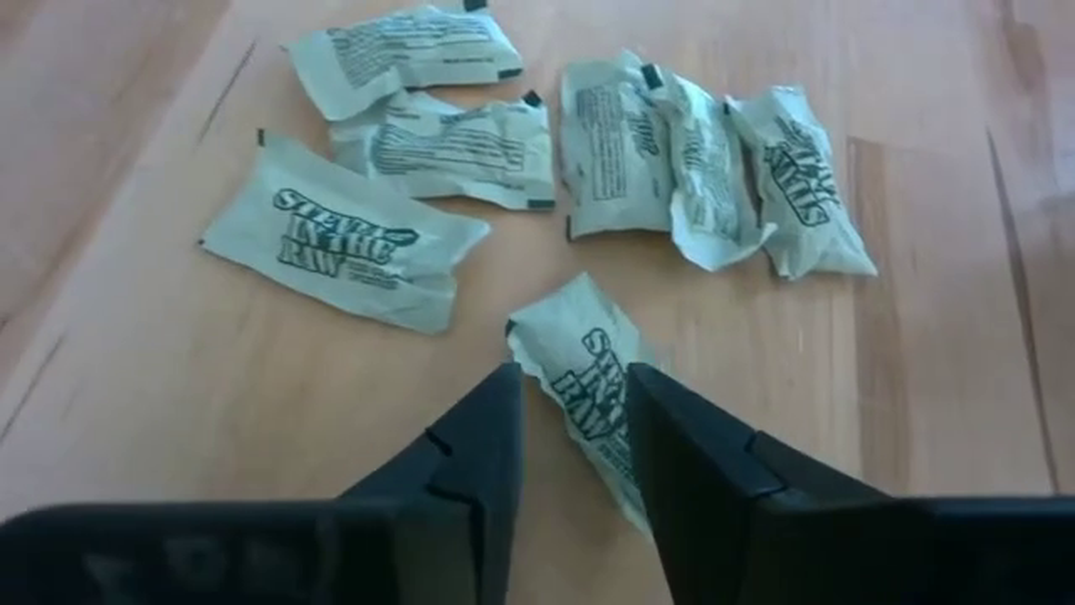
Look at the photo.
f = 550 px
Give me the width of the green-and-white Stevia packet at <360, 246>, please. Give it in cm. 2.9 cm
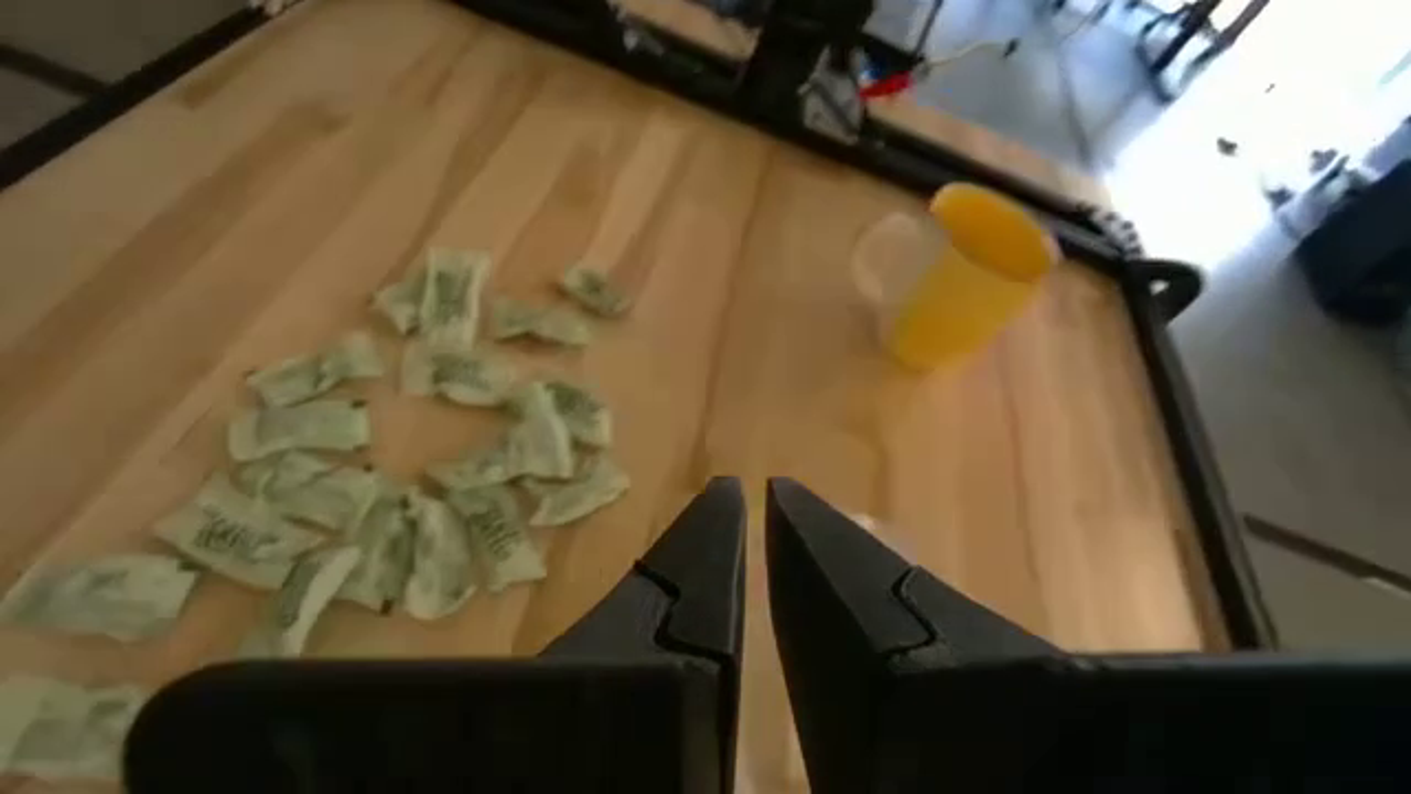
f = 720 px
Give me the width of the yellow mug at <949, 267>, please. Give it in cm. 11.0 cm
